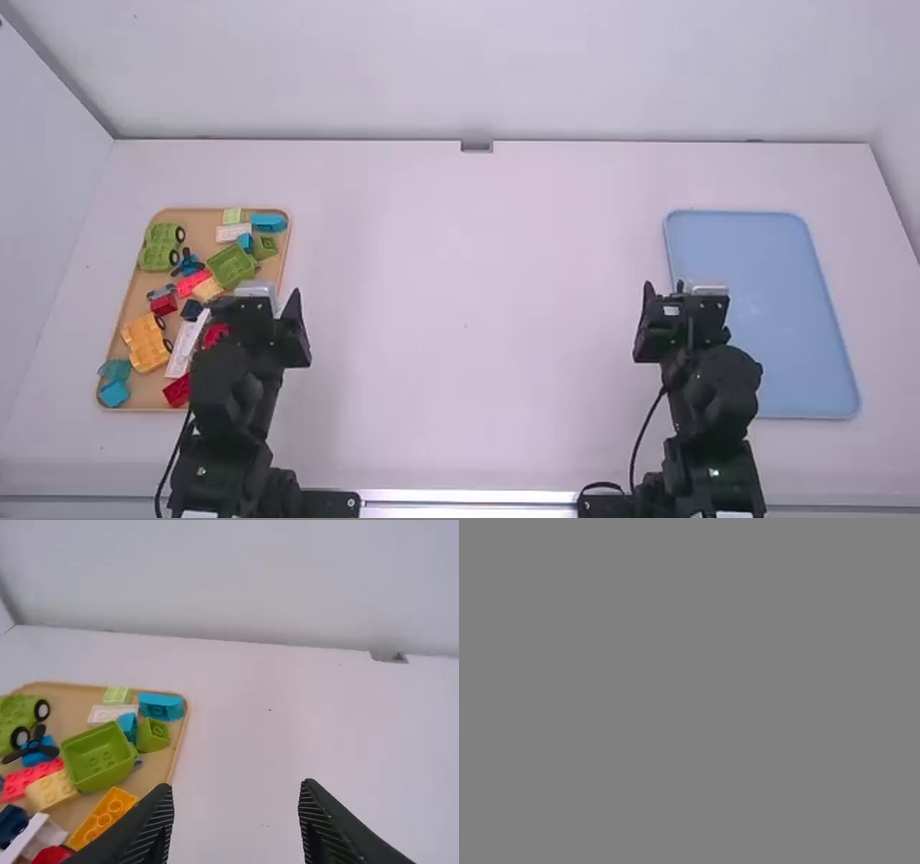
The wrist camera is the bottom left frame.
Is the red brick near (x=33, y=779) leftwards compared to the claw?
Yes
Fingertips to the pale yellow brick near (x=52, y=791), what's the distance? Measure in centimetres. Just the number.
28.2
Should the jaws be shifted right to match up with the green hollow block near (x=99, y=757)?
No
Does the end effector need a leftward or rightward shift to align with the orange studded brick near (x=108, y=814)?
left
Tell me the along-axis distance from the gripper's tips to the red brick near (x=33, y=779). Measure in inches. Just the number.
6.6
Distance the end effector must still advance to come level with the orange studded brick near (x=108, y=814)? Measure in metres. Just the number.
0.127
